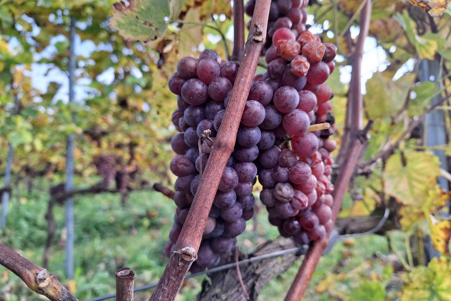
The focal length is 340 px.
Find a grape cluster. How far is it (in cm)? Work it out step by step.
Pixel: (188, 165)
Opposite edges: (202, 52), (218, 263)
Apparent span = √((218 − 202)² + (263 − 52)²) = 212 px
Real span ≈ 12.1 cm
Distance from the camera = focal length × real span ÷ apparent span = 340 × 12.1 ÷ 212 = 19.4 cm
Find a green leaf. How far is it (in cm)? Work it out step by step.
Pixel: (411, 177)
Opposite edges: (387, 194), (436, 157)
Apparent span = √((436 − 387)² + (194 − 157)²) = 61 px
Real span ≈ 6.7 cm
Distance from the camera = focal length × real span ÷ apparent span = 340 × 6.7 ÷ 61 = 37.3 cm
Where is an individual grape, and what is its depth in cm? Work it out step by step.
Pixel: (296, 122)
Opposite edges: (285, 130), (308, 115)
Apparent span = √((308 − 285)² + (130 − 115)²) = 27 px
Real span ≈ 1.5 cm
Distance from the camera = focal length × real span ÷ apparent span = 340 × 1.5 ÷ 27 = 18.9 cm
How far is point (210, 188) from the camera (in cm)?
15.4
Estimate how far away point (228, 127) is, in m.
0.159
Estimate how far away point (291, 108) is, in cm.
18.2
